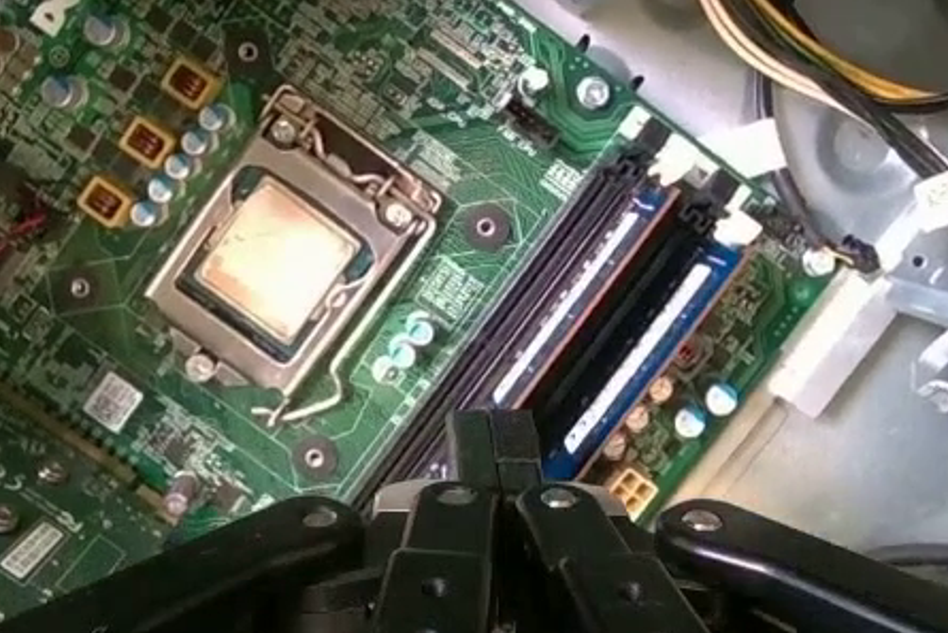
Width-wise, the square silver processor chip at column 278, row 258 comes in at thirty-one millimetres.
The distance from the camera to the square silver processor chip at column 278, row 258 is two hundred twelve millimetres.
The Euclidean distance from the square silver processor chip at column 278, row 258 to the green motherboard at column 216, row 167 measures twenty-eight millimetres.
